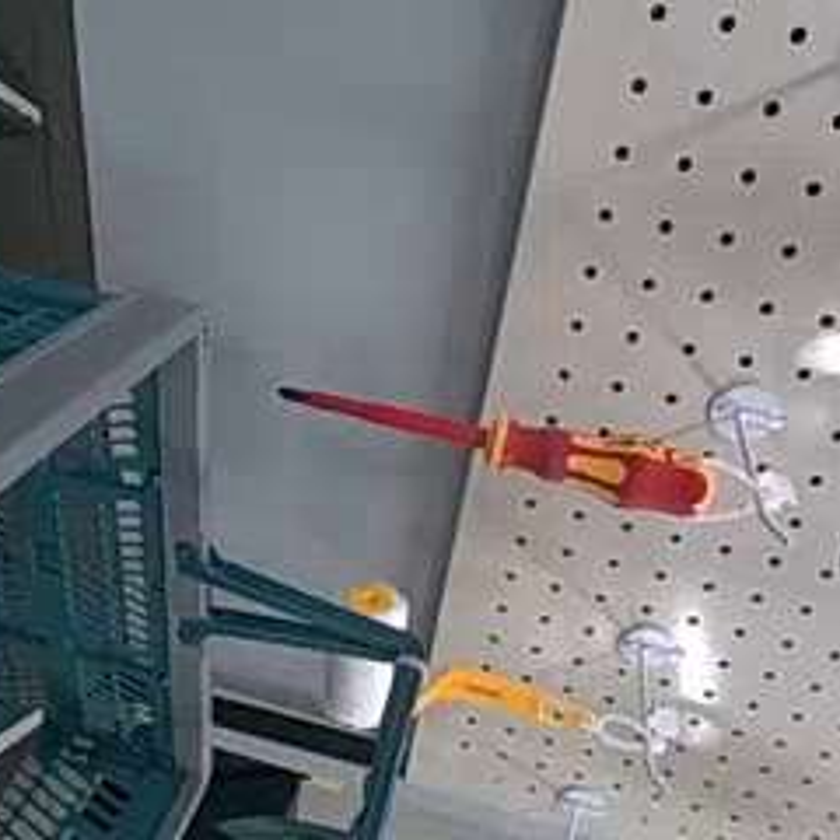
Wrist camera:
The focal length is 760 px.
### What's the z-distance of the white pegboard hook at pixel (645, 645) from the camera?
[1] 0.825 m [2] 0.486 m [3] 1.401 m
[2] 0.486 m

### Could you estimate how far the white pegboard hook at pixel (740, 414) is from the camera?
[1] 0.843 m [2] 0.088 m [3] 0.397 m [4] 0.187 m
[3] 0.397 m

